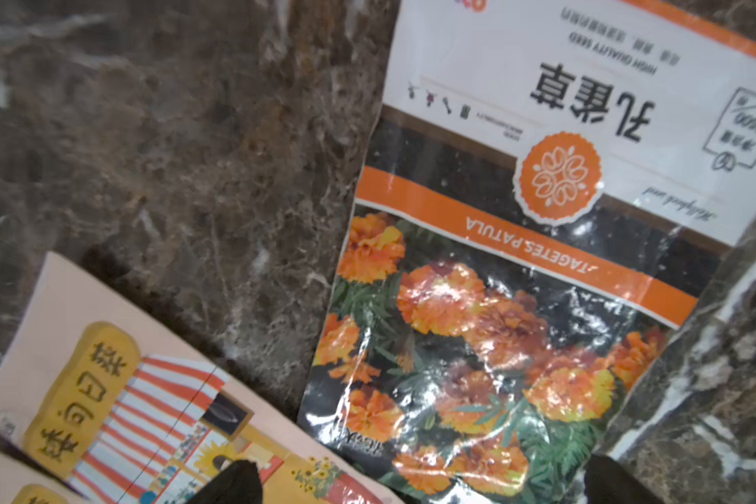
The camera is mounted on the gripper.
Relative move from jaws to the marigold packet located at column 590, row 136? Answer in inches. Round it. Reply in plain English.
Answer: 2 inches to the right, 3 inches up and 2 inches forward in the hand's frame.
